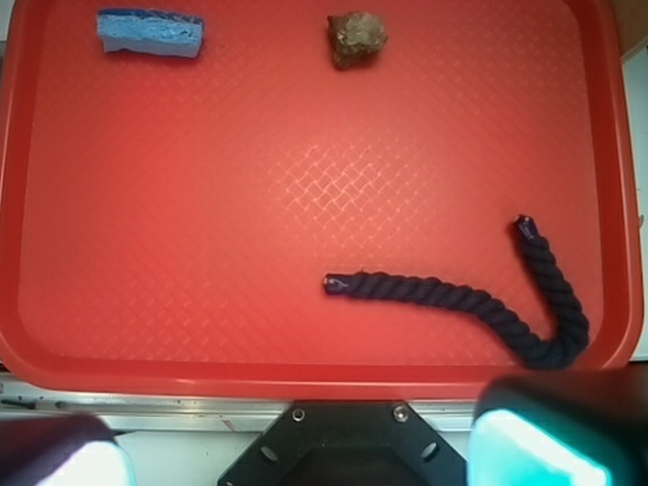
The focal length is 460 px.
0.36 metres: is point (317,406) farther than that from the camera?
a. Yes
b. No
b
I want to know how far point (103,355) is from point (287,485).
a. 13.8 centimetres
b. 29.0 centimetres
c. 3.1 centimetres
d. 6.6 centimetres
a
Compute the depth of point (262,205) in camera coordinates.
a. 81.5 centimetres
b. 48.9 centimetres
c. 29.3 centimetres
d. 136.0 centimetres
c
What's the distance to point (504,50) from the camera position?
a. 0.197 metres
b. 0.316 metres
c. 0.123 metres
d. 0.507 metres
b
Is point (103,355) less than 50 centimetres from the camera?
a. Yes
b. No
a
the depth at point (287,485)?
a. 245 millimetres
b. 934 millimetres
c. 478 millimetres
a
